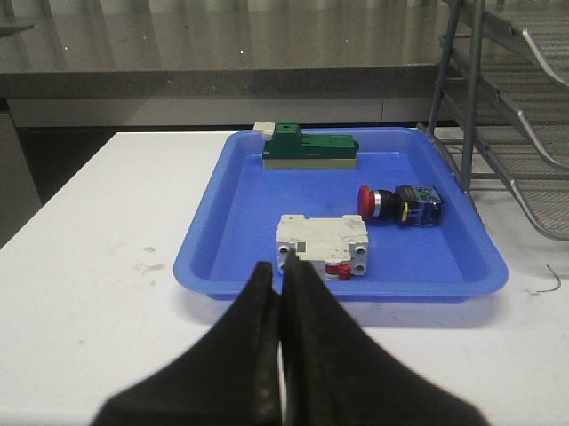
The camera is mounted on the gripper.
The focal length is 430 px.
which nearer point (356, 176) vs point (420, 74) = point (356, 176)
greater camera distance (point (329, 74), point (325, 319)) = point (329, 74)
depth reading for point (53, 14) (cm) = 124
camera range to point (84, 205) (cm) = 50
